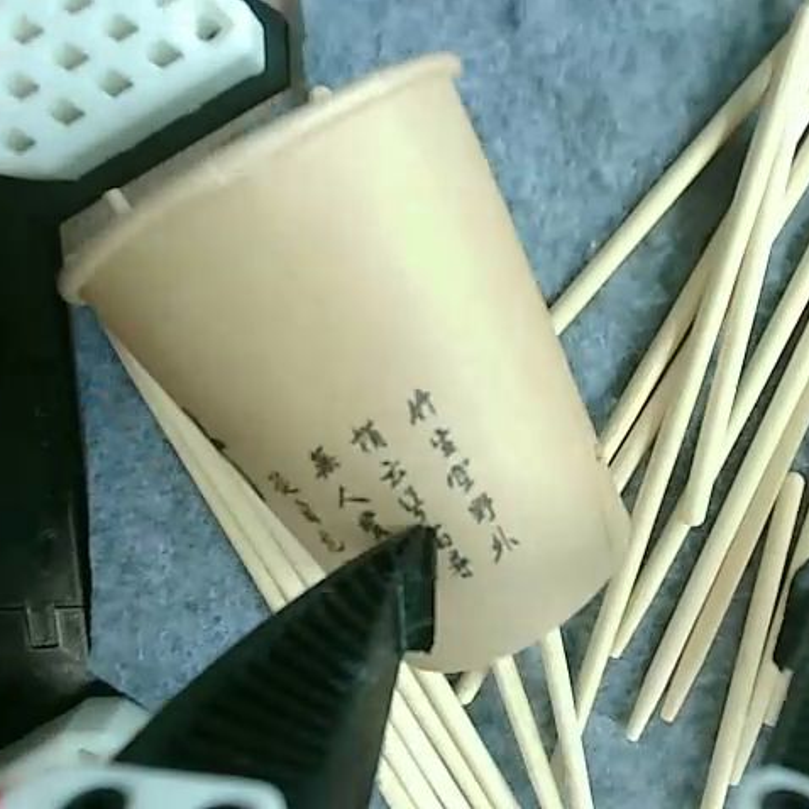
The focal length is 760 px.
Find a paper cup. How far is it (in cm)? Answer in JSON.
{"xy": [342, 337], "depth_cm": 11.1}
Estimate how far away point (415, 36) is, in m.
0.16
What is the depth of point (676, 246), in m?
0.17
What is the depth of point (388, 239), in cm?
10.9
